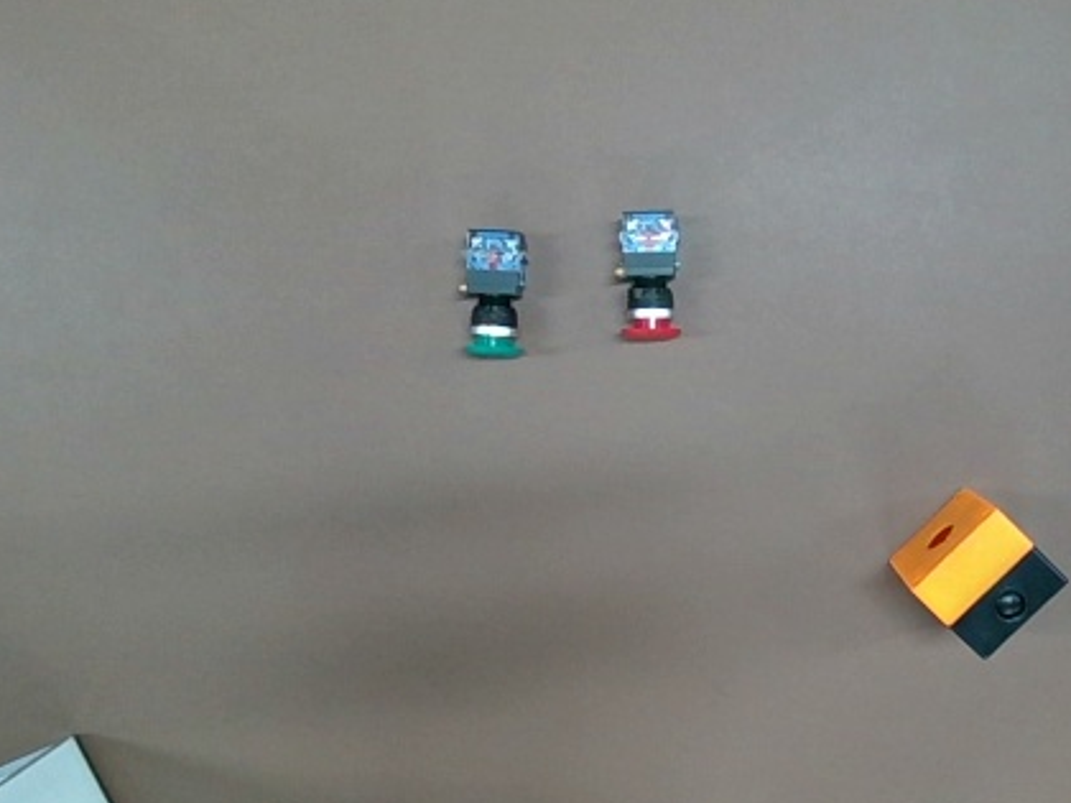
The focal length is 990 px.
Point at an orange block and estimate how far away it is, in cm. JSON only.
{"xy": [967, 546], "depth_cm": 59.7}
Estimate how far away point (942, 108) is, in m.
0.62
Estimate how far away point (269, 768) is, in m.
0.72
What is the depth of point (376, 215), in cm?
64.4
